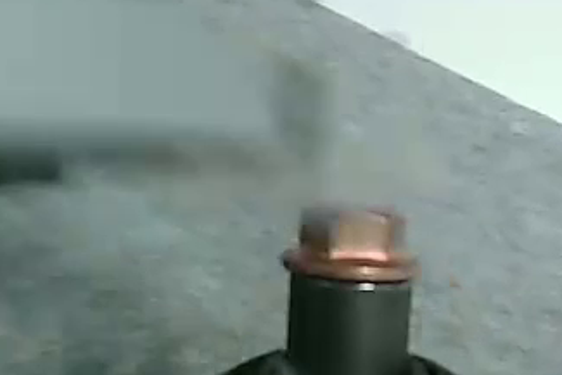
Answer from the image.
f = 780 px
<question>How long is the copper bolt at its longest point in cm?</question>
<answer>1.7 cm.</answer>
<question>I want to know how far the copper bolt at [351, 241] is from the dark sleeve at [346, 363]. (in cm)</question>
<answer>1.8 cm.</answer>
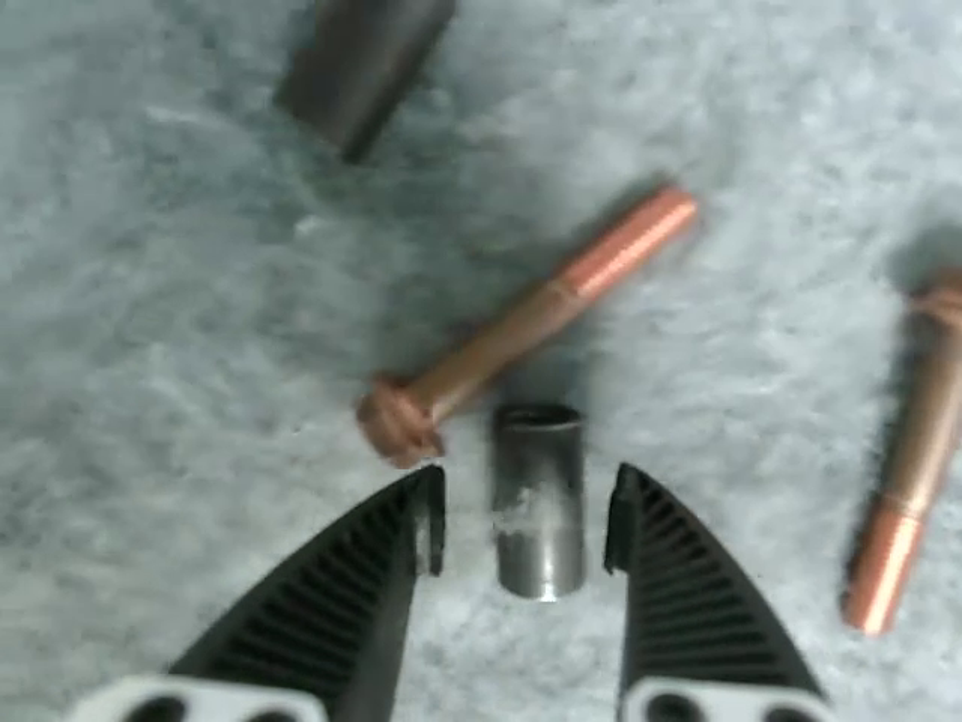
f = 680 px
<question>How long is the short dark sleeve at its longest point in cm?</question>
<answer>3.7 cm.</answer>
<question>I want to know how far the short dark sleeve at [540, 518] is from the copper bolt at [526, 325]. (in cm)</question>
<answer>3.6 cm.</answer>
